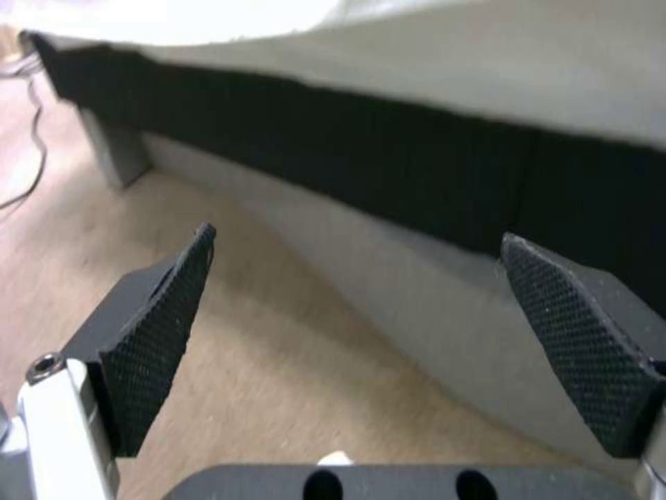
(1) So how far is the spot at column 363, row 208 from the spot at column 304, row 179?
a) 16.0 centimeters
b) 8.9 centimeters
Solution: b)
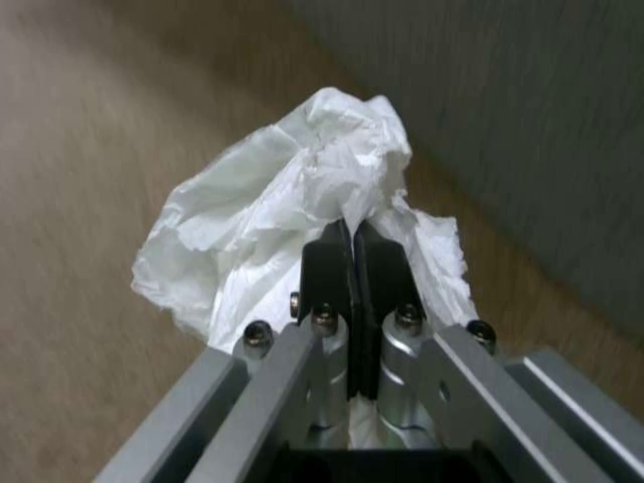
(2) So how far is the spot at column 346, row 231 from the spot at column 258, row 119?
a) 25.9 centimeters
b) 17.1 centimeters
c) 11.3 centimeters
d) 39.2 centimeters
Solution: a)
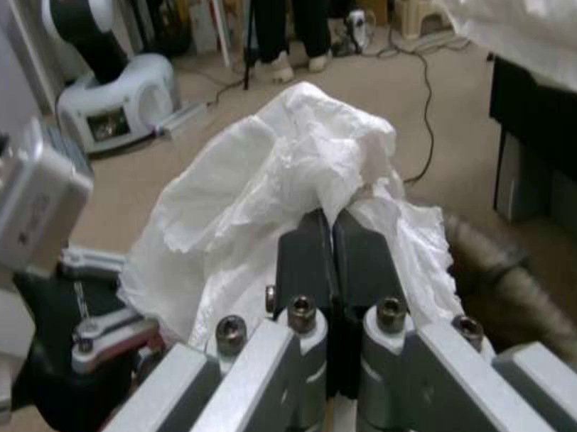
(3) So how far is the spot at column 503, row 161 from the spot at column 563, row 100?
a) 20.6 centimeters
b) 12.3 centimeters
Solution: a)
